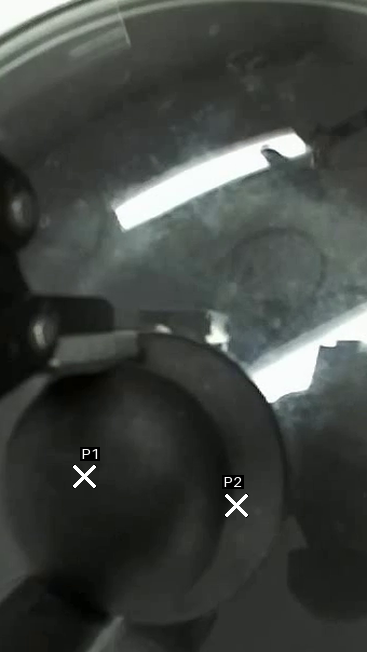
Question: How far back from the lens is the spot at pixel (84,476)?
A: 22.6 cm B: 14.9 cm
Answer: B

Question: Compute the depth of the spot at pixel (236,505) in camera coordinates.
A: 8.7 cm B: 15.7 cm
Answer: B

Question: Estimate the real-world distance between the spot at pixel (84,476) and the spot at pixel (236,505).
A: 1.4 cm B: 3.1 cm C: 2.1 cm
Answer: B

